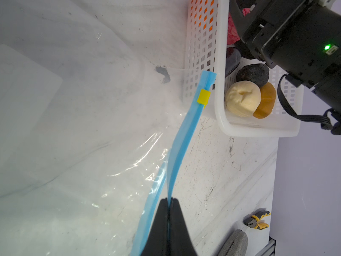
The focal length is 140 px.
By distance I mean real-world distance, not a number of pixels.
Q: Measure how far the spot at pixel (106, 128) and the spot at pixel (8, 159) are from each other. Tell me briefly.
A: About 0.091 m apart.
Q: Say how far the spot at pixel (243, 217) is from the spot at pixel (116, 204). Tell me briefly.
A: It comes to 0.402 m.
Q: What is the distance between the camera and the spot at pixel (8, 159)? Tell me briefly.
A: Around 0.136 m.
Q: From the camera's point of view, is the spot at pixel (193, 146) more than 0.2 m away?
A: yes
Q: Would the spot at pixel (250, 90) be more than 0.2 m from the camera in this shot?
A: yes
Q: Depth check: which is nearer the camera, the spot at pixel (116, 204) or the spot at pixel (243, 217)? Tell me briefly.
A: The spot at pixel (116, 204) is closer.
